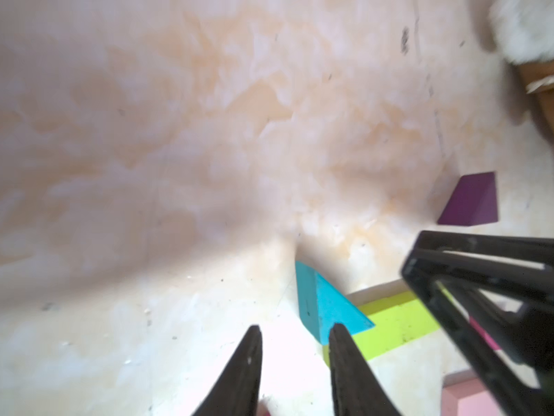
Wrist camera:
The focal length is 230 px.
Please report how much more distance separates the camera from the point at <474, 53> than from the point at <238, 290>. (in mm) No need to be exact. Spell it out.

seventy-five millimetres

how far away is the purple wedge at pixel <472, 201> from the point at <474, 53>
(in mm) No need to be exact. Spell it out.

one hundred fifty millimetres

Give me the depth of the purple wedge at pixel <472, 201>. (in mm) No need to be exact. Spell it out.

one hundred eighty-nine millimetres

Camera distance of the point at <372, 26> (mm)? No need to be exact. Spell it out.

one hundred eighty-one millimetres

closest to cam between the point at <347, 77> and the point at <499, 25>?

the point at <347, 77>

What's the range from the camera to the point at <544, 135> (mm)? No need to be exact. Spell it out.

two hundred sixty-three millimetres

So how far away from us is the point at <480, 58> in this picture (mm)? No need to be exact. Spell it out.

two hundred twenty-five millimetres

